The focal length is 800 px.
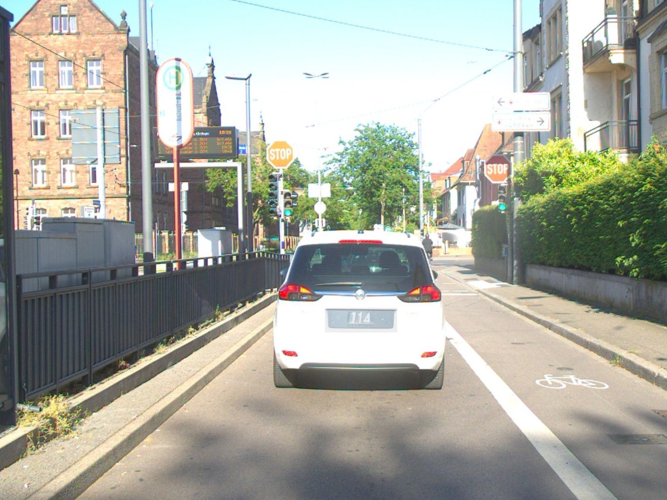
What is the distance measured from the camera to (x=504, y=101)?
2439 cm

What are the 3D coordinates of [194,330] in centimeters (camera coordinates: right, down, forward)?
(-189, 105, 1106)

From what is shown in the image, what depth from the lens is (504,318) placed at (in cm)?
1583

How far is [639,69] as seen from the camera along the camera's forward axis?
28.1 meters

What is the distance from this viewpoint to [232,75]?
56.5ft

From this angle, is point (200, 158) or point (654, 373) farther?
point (200, 158)

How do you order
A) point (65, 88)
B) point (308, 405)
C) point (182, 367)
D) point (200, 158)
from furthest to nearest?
point (65, 88) > point (200, 158) > point (182, 367) > point (308, 405)

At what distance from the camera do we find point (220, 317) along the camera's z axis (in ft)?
42.6

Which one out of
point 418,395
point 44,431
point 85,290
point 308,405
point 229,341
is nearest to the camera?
point 44,431

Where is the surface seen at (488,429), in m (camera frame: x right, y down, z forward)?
(1.30, 1.43, 6.64)

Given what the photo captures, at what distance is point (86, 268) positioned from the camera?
7.32m

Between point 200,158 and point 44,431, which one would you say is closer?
point 44,431

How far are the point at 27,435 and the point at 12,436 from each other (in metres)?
0.09

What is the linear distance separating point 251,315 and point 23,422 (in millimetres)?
9457

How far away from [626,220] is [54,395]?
1094 centimetres

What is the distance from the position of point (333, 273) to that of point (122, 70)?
206ft

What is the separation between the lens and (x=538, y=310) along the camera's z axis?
16162 mm

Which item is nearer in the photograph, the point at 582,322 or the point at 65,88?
the point at 582,322

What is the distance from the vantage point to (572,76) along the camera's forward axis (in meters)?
31.6

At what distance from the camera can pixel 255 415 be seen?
7211 mm

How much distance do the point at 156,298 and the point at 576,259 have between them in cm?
1210

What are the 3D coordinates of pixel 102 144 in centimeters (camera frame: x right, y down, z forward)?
(-1026, -449, 3644)

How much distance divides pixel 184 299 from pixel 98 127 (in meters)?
28.1
